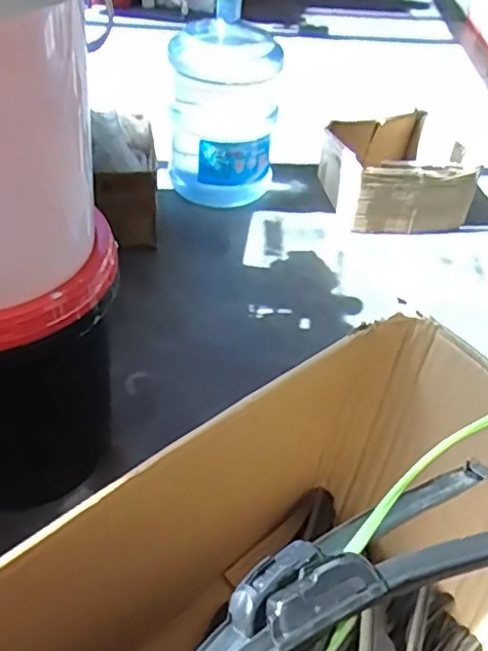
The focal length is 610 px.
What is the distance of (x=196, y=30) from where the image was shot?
125.5cm

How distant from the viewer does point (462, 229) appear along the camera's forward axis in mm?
1416

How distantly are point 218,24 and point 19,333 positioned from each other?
0.923 meters

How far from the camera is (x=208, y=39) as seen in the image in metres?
1.266

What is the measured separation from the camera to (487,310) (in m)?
1.281

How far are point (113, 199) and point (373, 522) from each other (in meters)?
0.940

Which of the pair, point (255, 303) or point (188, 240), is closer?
point (255, 303)

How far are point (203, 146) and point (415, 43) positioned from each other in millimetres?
1657

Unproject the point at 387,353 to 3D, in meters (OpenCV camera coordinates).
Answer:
(0.160, 0.030, 0.683)

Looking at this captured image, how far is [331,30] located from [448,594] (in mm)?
2448

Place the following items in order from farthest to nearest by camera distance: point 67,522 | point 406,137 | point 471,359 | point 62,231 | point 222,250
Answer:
point 406,137
point 222,250
point 62,231
point 471,359
point 67,522

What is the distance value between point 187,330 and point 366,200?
54.8 cm

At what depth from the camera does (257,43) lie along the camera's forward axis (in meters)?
1.316

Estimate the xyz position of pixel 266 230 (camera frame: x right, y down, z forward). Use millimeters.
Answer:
(51, -215, 1388)

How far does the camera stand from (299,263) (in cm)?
131.7

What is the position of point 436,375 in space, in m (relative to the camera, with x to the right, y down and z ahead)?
(0.215, 0.056, 0.690)

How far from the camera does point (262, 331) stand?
45.48 inches

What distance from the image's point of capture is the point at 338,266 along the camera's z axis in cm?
131.8

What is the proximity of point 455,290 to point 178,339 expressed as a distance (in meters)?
0.628

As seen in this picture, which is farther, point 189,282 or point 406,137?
point 406,137

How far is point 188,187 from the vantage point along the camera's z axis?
1462 mm

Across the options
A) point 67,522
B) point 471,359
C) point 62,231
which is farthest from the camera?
point 62,231

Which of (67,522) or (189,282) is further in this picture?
(189,282)
